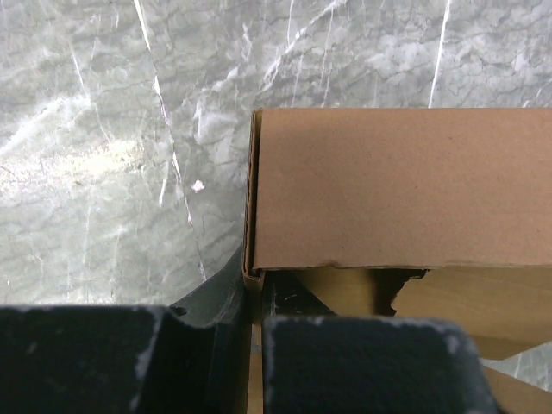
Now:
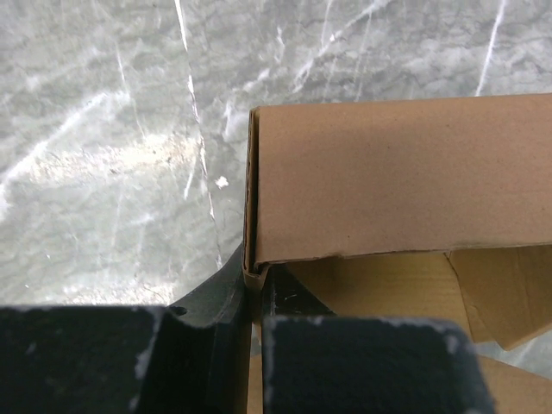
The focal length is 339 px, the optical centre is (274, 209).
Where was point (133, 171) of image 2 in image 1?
[100, 181]
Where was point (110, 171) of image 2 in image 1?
[75, 183]
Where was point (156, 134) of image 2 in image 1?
[123, 141]
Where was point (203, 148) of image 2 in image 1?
[175, 152]
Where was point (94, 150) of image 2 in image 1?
[54, 161]
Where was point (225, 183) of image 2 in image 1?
[201, 186]
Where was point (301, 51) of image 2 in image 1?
[268, 48]
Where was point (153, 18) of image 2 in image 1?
[110, 16]
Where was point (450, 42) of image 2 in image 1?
[406, 38]
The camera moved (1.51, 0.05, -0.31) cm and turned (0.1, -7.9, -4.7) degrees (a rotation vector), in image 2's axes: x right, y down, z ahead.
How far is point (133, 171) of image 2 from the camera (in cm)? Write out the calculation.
Same point in image 1: (100, 181)
Lens distortion: small
Corrected for the turn = (100, 181) rotated by (-0.1, 7.9, 4.7) degrees = (158, 172)
Disparity in x = 158 - 133 = 25 px
Pixels from centre = 158 - 274 = -116 px
Depth = (focal length · move right - pixels from centre · move ahead) / disparity = (339 · 1.51 - (-116) · (-0.31)) / 25 = (511.89 - 35.96) / 25 = 475.93 / 25 = 19.0 cm
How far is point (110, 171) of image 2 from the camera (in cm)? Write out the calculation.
Same point in image 1: (75, 183)
Lens distortion: small
Corrected for the turn = (75, 183) rotated by (-0.1, 7.9, 4.7) degrees = (136, 172)
Disparity in x = 136 - 110 = 26 px
Pixels from centre = 136 - 274 = -138 px
Depth = (focal length · move right - pixels from centre · move ahead) / disparity = (339 · 1.51 - (-138) · (-0.31)) / 26 = (511.89 - 42.78) / 26 = 469.11 / 26 = 18.0 cm
